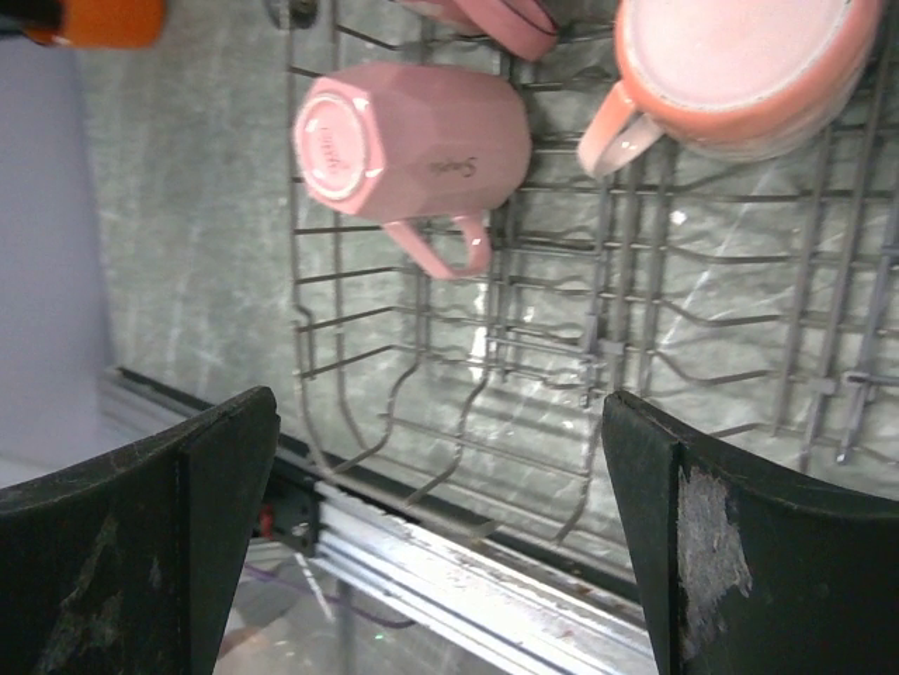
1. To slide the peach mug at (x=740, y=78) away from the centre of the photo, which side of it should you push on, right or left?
Left.
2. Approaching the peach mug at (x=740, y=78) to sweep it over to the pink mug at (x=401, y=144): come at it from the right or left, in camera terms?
Right.
